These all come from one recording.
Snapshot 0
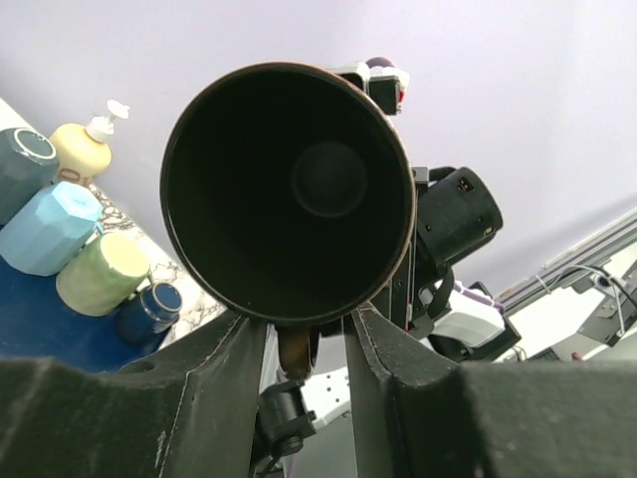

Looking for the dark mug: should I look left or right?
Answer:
left
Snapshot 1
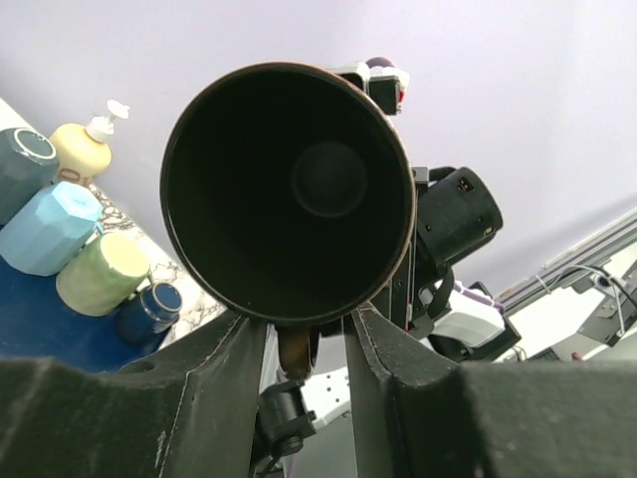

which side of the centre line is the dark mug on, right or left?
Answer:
left
